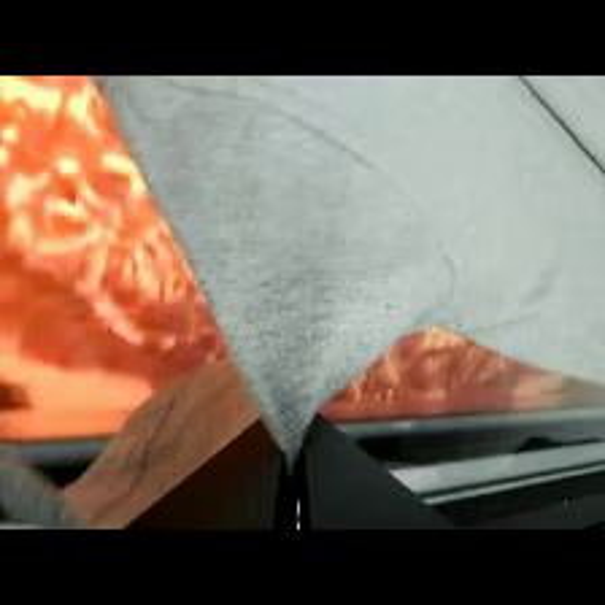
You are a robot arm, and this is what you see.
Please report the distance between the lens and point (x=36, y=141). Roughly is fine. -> 10 inches
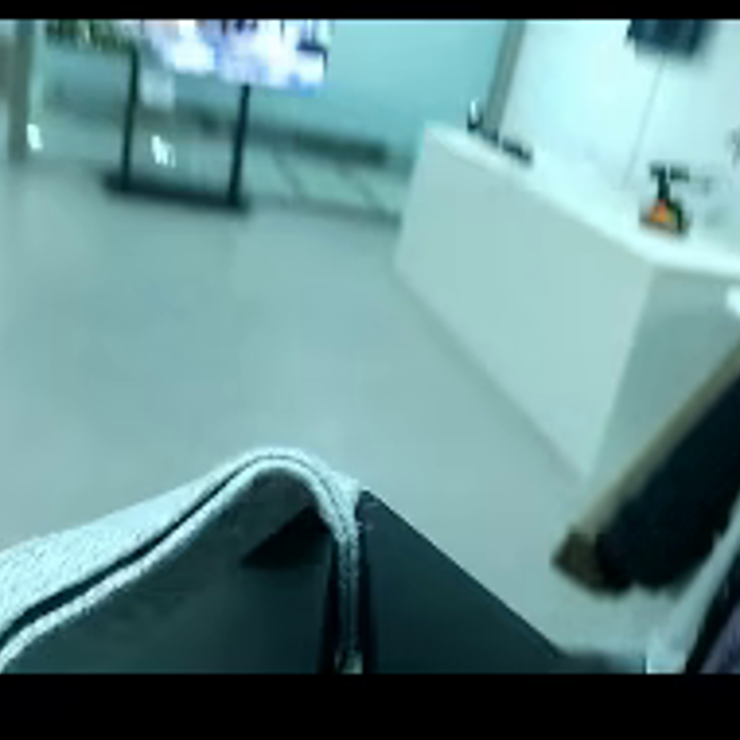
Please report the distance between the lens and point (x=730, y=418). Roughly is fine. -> 44 inches
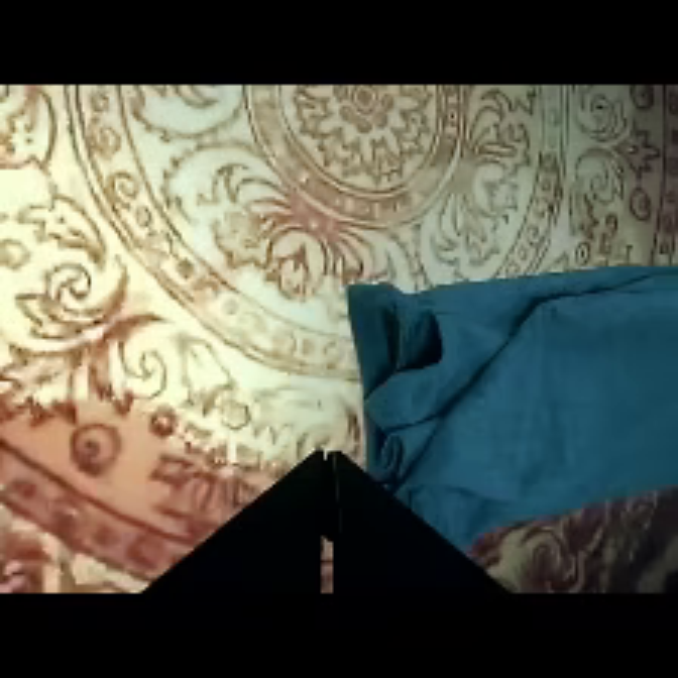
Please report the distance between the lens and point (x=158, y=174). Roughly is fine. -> 18 inches
